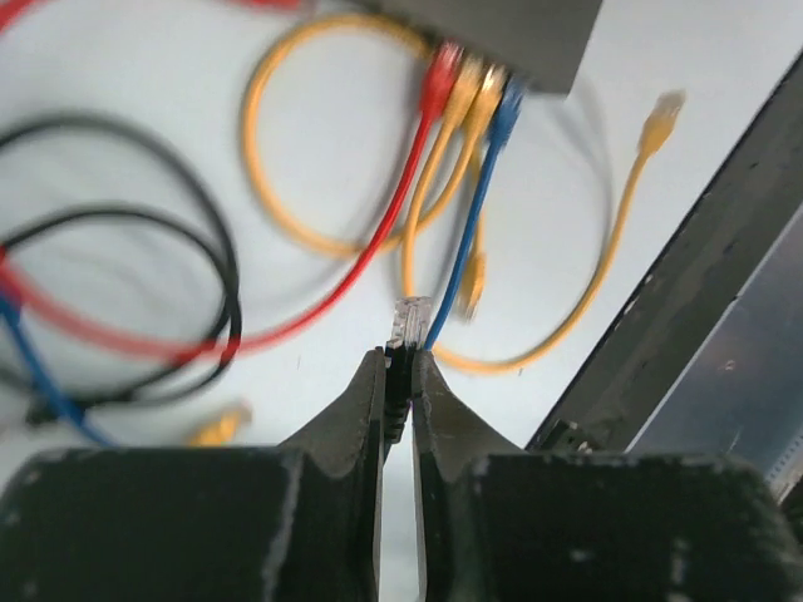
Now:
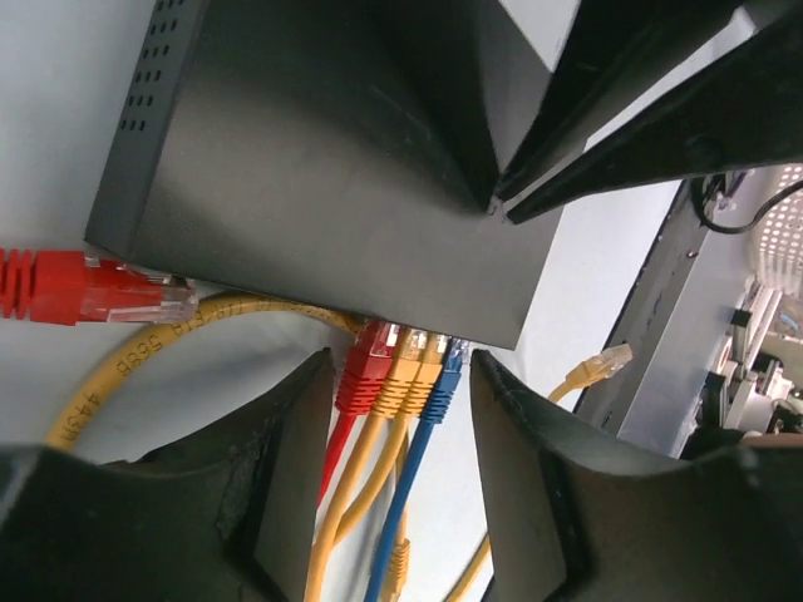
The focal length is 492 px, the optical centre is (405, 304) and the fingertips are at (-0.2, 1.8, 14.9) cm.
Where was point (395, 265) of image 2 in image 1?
out of view
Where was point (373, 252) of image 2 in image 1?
out of view
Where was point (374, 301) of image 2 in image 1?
[441, 15]
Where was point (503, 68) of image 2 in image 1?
out of view
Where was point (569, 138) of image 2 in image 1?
out of view
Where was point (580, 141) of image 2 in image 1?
out of view
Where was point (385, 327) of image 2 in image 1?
[445, 52]
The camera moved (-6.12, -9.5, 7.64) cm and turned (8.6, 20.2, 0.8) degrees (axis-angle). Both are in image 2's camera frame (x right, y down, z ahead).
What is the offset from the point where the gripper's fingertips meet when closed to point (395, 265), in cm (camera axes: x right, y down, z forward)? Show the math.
Same point in image 1: out of view, so can't triangulate
Depth by eye: about 14.6 cm
Right of the camera = (x - centre x) * depth / focal length = (395 - 405) * 14.6 / 492 = -0.3 cm
Down from the camera = (y - centre y) * depth / focal length = (265 - 304) * 14.6 / 492 = -1.2 cm
Offset = (right, down, depth) - fingertips = (-0.3, -1.2, 14.6) - (-0.2, 1.8, 14.9) = (-0.1, -3.0, -0.3) cm
If I closed now, would that point be between the fingertips? no
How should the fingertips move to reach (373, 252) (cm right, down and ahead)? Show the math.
Same point in image 1: out of view, so can't triangulate
Depth by eye: about 13.7 cm
Right of the camera = (x - centre x) * depth / focal length = (373 - 405) * 13.7 / 492 = -0.9 cm
Down from the camera = (y - centre y) * depth / focal length = (252 - 304) * 13.7 / 492 = -1.4 cm
Offset = (right, down, depth) - fingertips = (-0.9, -1.4, 13.7) - (-0.2, 1.8, 14.9) = (-0.7, -3.2, -1.2) cm
If I closed now, would that point be between the fingertips? no
